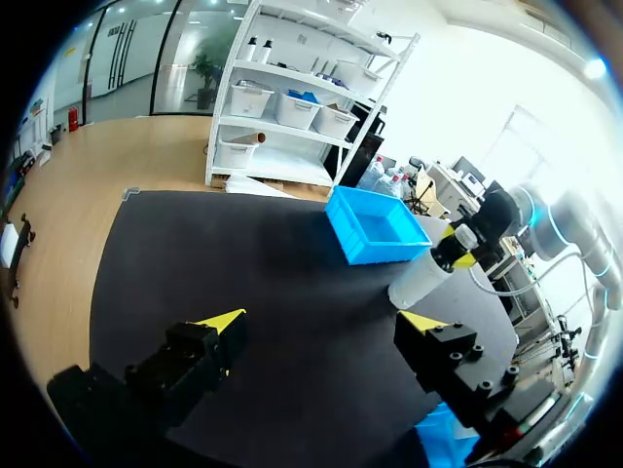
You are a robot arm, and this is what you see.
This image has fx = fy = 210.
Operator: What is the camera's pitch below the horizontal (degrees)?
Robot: 42
